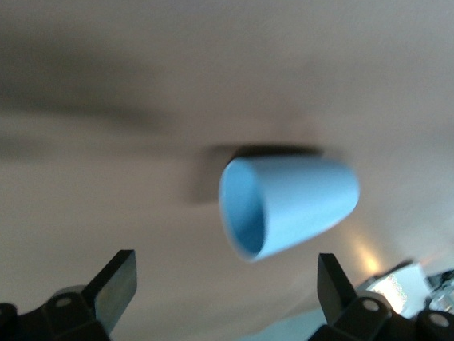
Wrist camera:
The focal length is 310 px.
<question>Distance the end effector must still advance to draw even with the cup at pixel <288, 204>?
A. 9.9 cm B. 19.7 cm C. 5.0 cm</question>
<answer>C</answer>
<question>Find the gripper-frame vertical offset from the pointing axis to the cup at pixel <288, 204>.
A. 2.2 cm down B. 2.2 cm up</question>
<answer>B</answer>
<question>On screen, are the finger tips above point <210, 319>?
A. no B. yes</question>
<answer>B</answer>
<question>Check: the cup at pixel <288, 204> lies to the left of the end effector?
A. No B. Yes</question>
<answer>A</answer>
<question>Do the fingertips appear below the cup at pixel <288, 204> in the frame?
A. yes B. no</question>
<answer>A</answer>
